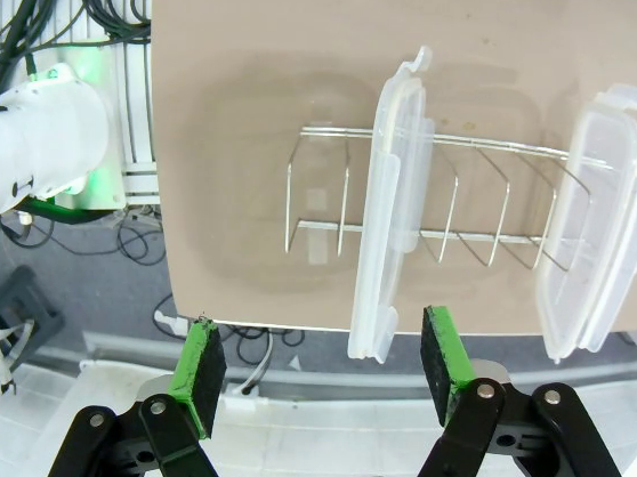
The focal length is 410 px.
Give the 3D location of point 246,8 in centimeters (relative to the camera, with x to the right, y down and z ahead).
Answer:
(-6.4, -19.7, 31.4)

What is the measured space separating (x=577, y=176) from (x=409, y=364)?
1.40 m

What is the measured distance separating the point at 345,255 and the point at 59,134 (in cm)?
35.6

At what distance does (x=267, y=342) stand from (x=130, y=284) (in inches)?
23.48

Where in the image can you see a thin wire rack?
(492, 235)

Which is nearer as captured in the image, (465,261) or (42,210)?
(465,261)

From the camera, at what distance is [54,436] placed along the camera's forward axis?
1.33 m

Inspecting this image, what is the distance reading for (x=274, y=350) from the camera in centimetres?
160.1

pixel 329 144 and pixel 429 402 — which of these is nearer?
pixel 329 144

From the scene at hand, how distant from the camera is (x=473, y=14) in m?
0.30

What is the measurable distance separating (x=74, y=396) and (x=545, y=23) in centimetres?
190.4

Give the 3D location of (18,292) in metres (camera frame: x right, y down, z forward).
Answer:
(-1.338, 0.238, 1.497)

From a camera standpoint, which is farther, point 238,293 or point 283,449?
point 283,449

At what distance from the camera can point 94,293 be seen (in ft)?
5.16

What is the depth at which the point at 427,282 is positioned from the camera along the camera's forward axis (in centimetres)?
40.3

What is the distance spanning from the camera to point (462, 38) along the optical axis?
312 millimetres

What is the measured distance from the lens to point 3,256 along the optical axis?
1.54 meters

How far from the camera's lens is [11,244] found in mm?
1516
